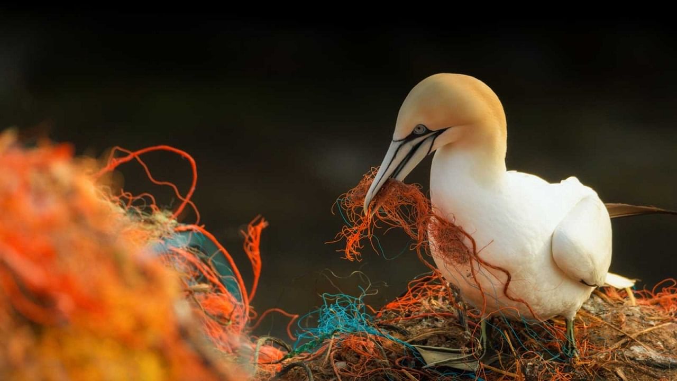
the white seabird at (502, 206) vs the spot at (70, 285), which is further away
The white seabird at (502, 206) is further.
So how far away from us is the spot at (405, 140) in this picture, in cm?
That's 136.9 cm.
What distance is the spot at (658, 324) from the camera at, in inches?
Around 65.3 in.
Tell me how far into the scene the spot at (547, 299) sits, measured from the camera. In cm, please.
Estimated at 143.9 cm.
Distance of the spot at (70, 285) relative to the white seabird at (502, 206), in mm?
roughly 669 mm
